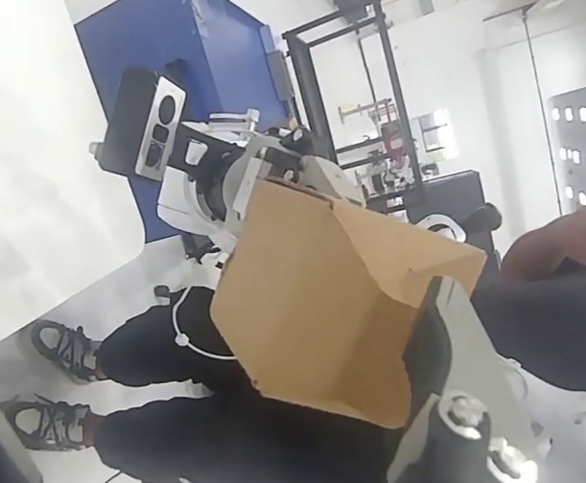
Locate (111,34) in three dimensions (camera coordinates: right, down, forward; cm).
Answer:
(-30.0, -34.8, 73.6)

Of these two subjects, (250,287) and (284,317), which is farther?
(250,287)

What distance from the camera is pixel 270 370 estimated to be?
0.180 m

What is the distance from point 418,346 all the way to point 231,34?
903 mm

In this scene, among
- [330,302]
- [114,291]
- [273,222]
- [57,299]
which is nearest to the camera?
[330,302]

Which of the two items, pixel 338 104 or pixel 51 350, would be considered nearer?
pixel 51 350

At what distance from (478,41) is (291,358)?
7.867 metres

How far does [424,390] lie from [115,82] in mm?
781

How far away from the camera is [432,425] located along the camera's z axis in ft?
0.278

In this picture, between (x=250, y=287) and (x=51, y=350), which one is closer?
(x=250, y=287)

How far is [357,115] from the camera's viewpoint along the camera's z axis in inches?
236.47

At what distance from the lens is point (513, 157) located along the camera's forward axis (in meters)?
7.075

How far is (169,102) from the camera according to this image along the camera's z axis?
0.921ft

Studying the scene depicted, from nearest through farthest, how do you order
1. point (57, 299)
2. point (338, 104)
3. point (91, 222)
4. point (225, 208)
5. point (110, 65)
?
point (225, 208) < point (57, 299) < point (91, 222) < point (110, 65) < point (338, 104)

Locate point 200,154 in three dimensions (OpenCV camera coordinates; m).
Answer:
(-0.072, -0.068, 0.357)

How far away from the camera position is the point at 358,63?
6.060 m

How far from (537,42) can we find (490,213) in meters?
4.805

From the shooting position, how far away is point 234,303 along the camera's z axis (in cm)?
21.8

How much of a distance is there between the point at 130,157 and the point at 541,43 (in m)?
7.957

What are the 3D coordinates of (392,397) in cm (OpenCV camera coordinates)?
(3.5, 5.6, 17.0)

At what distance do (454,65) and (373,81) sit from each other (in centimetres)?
167.0

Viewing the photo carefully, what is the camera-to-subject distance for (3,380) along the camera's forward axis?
1.104 m

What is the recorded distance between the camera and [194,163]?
0.356 meters
